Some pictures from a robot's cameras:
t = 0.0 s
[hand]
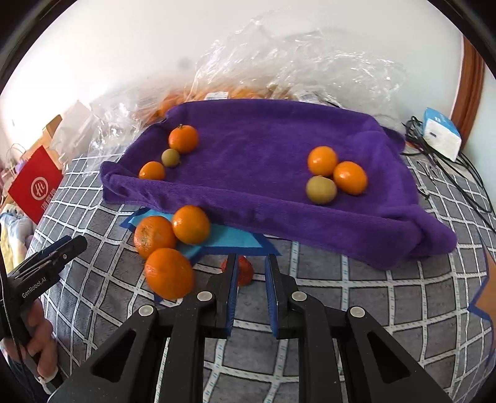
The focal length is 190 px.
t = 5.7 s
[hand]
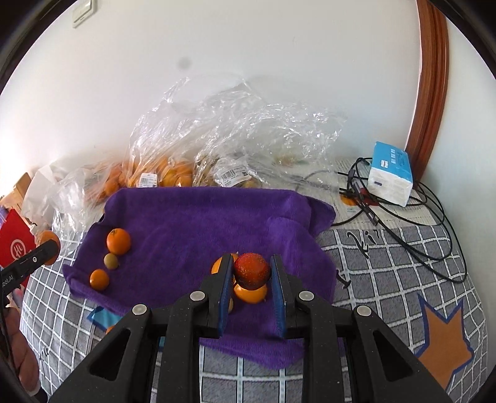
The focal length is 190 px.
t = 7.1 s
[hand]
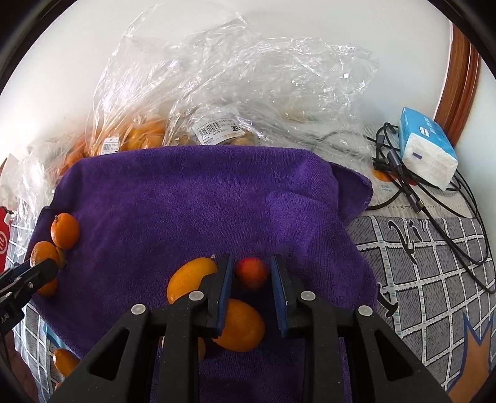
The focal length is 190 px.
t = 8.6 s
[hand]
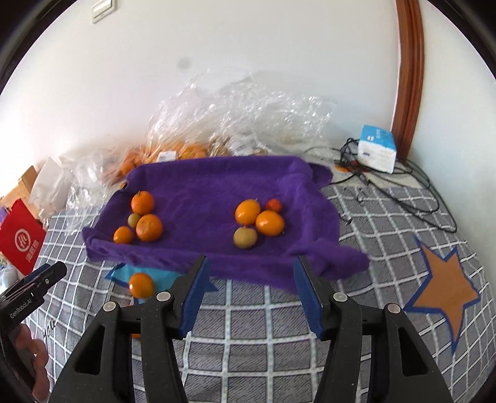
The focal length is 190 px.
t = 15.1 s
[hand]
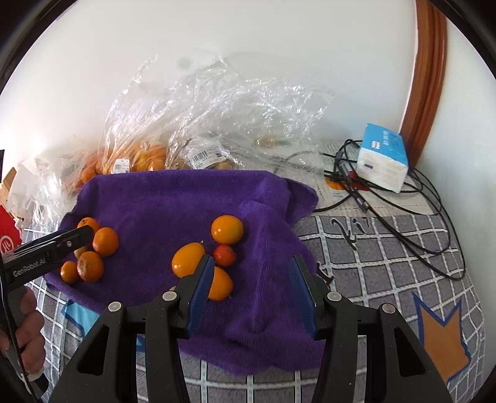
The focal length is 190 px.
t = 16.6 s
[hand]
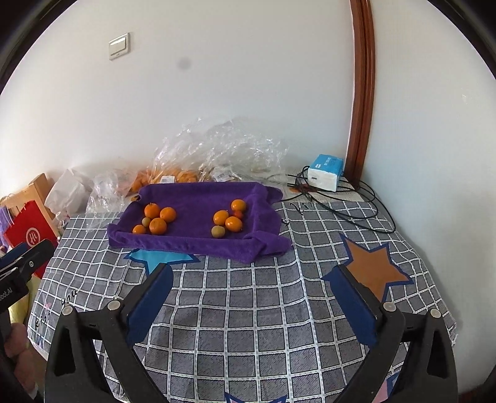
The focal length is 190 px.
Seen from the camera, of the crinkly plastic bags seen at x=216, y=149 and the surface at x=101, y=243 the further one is the crinkly plastic bags seen at x=216, y=149.
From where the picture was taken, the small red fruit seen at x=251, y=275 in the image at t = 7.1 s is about 0.113 m away.
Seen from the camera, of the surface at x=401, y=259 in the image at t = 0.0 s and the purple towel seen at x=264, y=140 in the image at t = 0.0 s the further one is the purple towel seen at x=264, y=140 in the image at t = 0.0 s.
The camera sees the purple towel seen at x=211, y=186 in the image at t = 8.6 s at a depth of 0.329 m.
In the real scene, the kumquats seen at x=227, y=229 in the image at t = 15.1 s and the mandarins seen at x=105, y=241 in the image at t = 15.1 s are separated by 0.160 m, point to point.
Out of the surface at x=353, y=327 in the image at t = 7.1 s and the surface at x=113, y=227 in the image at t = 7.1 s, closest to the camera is the surface at x=353, y=327 in the image at t = 7.1 s.
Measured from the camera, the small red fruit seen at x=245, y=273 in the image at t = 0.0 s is 0.132 m away.
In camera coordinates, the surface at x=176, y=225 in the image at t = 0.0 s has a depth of 0.148 m.
